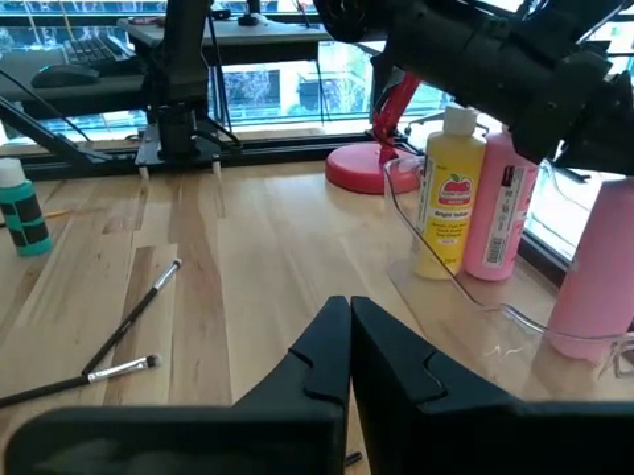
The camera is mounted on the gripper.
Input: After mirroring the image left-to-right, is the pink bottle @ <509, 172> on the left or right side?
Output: Left
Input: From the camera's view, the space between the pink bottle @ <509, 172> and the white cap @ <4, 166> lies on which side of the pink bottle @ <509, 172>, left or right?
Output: Left
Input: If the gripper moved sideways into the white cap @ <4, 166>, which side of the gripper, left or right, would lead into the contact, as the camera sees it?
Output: Left
